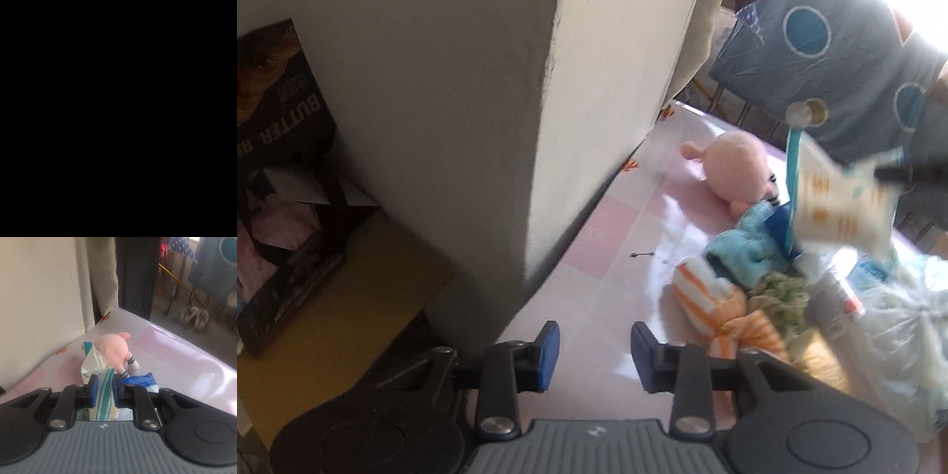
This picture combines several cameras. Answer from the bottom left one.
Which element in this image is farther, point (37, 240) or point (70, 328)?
point (70, 328)

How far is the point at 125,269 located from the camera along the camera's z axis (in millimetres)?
535

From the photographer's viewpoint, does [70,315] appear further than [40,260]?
Yes

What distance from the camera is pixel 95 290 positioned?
40.5cm

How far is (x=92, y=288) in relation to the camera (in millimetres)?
402

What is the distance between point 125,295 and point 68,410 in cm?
63.0

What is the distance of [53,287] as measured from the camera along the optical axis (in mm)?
292

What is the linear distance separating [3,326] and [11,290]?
0.075m

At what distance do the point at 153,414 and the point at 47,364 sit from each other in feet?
1.225

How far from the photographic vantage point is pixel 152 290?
0.770 metres

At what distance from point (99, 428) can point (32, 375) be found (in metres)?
0.365

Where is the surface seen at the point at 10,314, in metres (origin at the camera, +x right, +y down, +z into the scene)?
(-0.208, -0.077, 0.244)

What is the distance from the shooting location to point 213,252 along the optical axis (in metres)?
0.789

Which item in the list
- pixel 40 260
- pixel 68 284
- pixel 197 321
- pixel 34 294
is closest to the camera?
pixel 40 260

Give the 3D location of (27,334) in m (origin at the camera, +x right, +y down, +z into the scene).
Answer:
(-0.201, -0.044, 0.303)

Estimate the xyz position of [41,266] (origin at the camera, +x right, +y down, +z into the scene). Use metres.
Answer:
(-0.146, -0.171, 0.238)

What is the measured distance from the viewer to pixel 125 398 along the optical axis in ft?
0.320

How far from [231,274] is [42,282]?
119.4 centimetres

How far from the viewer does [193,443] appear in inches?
1.78

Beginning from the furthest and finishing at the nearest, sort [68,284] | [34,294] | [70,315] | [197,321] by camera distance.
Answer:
[197,321], [70,315], [68,284], [34,294]

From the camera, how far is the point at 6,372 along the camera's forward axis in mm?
303

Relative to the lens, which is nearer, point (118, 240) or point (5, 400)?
point (5, 400)
